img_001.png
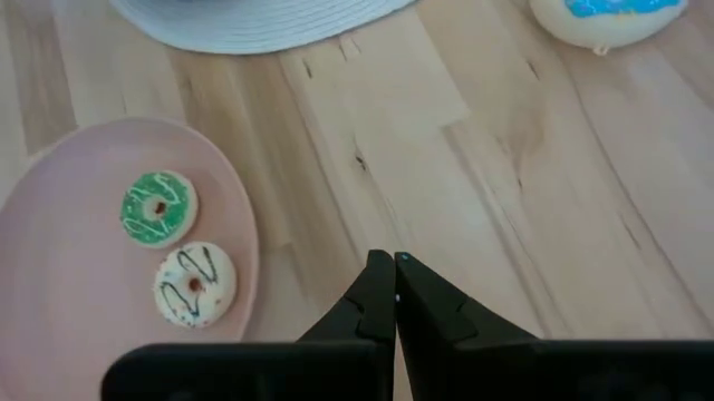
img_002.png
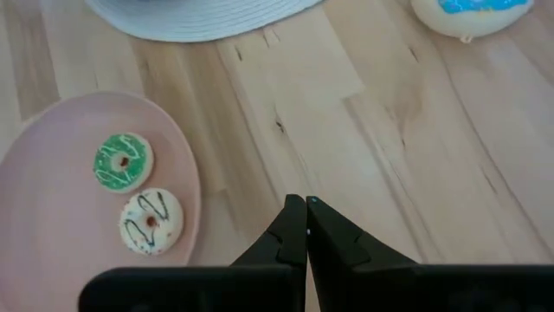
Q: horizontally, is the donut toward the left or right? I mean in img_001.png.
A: Left.
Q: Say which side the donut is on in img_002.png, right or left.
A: Left.
